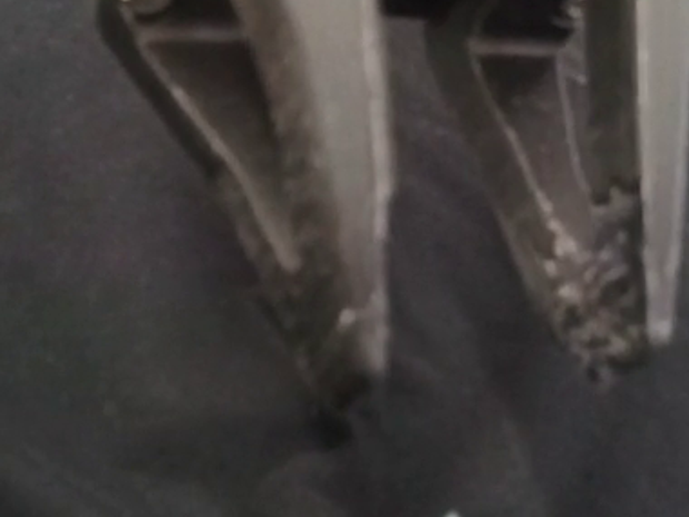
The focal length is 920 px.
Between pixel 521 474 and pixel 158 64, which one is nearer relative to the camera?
pixel 158 64

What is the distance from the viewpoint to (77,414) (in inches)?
6.13

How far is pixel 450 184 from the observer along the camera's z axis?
24.7 cm

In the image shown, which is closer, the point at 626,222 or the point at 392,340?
the point at 626,222

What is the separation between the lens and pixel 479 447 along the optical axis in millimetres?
178

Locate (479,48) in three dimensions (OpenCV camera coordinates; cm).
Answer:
(2.1, -3.4, 14.5)

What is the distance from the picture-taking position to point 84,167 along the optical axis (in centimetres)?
20.4

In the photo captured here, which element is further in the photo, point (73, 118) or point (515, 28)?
point (73, 118)

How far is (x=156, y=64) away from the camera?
12.8 cm

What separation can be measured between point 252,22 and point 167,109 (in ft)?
0.122

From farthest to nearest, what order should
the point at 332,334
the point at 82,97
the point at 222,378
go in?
the point at 82,97, the point at 222,378, the point at 332,334

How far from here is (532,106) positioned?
0.143 meters

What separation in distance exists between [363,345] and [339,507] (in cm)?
7.0

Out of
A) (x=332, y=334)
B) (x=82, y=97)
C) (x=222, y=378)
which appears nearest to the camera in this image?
(x=332, y=334)

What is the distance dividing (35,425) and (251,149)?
2.54 inches

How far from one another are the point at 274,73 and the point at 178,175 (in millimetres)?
118

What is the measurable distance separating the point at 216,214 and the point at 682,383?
4.61 inches

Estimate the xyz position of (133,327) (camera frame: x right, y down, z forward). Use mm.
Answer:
(-40, 13, 174)

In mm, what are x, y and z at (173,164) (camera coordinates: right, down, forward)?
(-40, -22, 214)

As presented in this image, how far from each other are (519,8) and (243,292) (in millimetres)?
84

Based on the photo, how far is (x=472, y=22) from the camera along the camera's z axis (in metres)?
0.143

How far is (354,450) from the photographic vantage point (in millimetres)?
168

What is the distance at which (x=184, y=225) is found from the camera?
0.655ft
